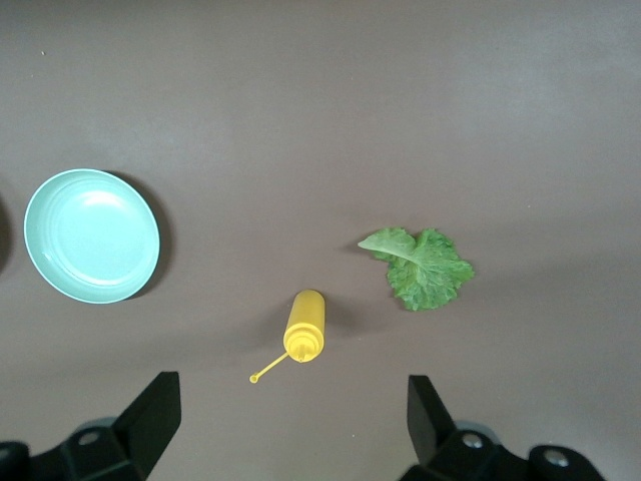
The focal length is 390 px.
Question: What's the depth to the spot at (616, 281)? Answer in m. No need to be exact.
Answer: 0.57 meters

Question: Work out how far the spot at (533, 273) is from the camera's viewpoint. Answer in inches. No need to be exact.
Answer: 22 inches

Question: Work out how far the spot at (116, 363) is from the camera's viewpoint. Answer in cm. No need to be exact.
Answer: 62 centimeters

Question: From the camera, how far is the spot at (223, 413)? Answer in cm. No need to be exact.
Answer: 63 centimeters

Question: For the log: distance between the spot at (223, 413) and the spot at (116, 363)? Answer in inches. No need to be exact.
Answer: 8 inches

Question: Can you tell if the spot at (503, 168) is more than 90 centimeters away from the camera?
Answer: No

